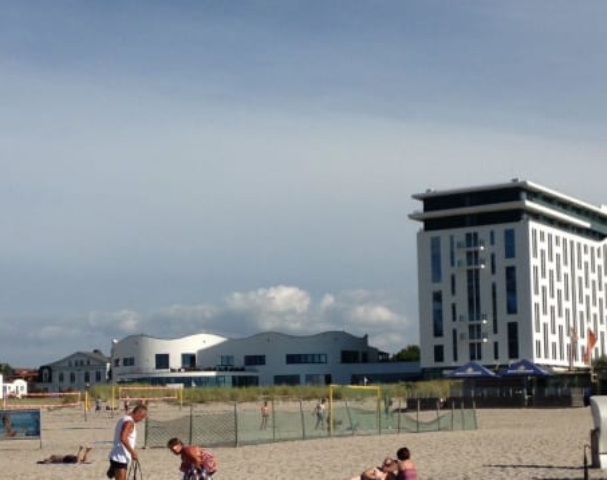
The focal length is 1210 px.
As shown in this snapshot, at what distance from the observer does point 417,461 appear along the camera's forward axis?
1061 inches

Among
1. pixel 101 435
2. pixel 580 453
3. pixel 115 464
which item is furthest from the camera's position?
pixel 101 435

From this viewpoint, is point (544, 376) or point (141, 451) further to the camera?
point (544, 376)

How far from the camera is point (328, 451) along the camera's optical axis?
30.5m

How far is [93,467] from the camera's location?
26123 millimetres

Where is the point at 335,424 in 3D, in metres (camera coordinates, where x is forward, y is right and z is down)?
(37.36, 0.97, 5.66)

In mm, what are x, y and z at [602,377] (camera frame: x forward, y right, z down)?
(70076, 16754, 7761)

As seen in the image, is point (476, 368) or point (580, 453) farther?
point (476, 368)

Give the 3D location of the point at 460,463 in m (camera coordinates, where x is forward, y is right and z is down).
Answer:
(25.96, 3.29, 4.72)

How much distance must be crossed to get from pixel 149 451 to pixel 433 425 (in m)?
12.5

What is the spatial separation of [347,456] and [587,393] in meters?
39.8

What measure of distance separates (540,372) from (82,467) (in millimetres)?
37080

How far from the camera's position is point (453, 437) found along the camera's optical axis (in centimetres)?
3669

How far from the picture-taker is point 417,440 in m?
35.3

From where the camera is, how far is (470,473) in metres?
22.9

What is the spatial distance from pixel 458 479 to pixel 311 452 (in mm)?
8730

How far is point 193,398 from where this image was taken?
70.0m

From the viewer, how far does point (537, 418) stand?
172 ft

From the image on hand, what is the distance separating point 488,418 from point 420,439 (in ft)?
58.5

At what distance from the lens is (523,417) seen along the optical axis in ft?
178

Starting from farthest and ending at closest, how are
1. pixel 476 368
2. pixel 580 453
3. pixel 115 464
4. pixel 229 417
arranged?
1. pixel 476 368
2. pixel 229 417
3. pixel 580 453
4. pixel 115 464

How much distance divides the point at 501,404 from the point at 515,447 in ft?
121
